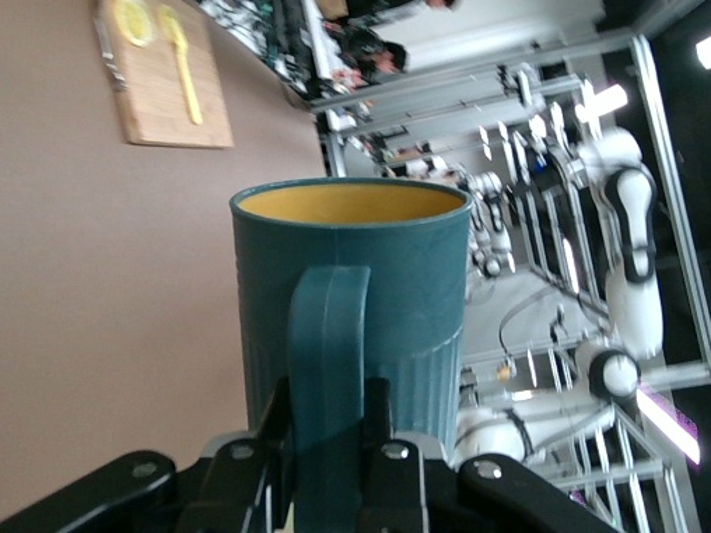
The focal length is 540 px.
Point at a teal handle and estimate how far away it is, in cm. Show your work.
Pixel: (331, 294)
Edges: (291, 397), (362, 400)
Apparent size = √((362 - 291)² + (400 - 397)²) = 71 px
Actual size ≈ 1.8 cm
Depth = focal length · actual size / apparent size = 540 · 1.8 / 71 = 13.7 cm
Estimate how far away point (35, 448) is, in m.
0.41
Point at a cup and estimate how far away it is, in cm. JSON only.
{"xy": [353, 263], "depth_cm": 14.7}
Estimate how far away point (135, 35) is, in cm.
66.7
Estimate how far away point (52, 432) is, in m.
0.42
